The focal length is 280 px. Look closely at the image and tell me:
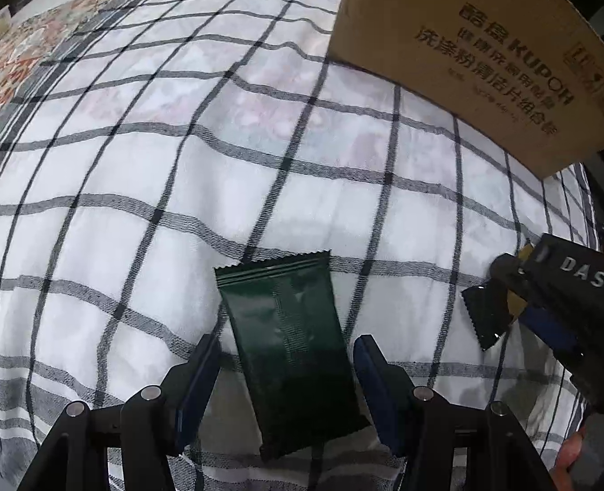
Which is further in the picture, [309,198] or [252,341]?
[309,198]

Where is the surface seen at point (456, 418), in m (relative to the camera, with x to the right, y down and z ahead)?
(0.048, 0.051, 0.062)

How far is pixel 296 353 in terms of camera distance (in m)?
0.111

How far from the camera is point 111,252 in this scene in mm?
118

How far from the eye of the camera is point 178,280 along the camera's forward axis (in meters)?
0.119

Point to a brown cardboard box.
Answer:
[469,50]

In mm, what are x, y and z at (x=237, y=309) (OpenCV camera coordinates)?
(-27, 27, 113)

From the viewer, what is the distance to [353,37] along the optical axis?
14.9 cm

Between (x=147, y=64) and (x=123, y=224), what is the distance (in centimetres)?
13.7

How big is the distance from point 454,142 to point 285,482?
0.794 ft

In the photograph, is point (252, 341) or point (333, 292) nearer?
point (252, 341)

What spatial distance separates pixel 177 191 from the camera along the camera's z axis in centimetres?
13.0

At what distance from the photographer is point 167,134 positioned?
0.140 metres

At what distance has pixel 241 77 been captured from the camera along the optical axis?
6.22 inches

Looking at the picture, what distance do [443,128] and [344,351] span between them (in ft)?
0.569

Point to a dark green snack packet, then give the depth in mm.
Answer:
(292, 350), 111 mm

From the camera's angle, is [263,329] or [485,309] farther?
[485,309]

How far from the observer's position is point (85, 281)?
111 mm

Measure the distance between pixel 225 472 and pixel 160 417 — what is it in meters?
0.072
